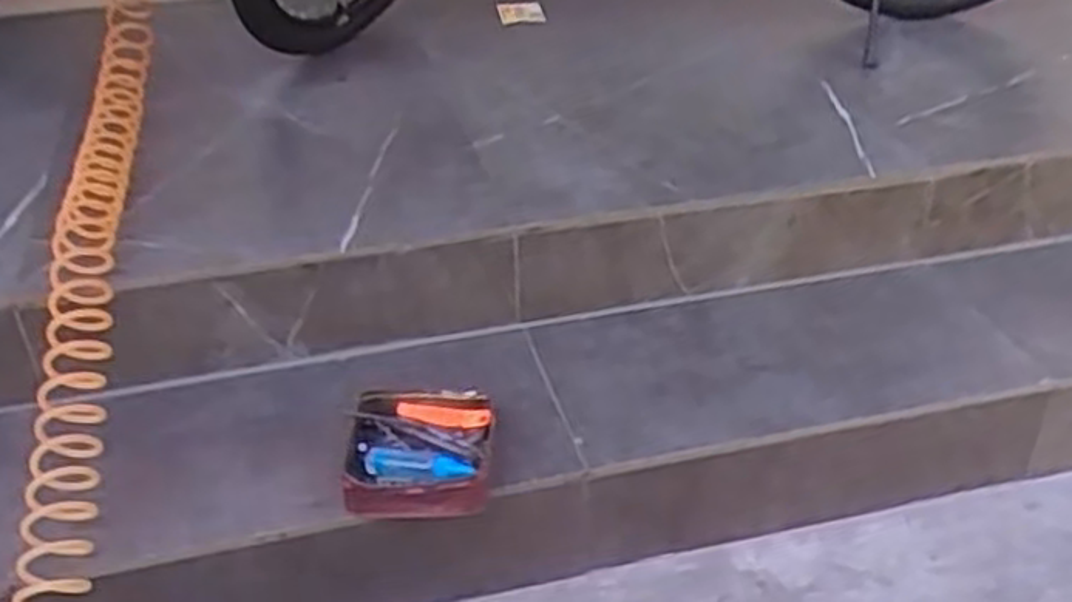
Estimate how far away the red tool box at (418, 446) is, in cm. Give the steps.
Edges: (345, 456), (491, 456)
Physical size: about 16.7 cm
Size in pixels = 491 - 345 = 146 px
Focal length: about 1070 px
Distance = focal length * physical size / size in pixels = 1070 * 16.7 / 146 = 122.4 cm
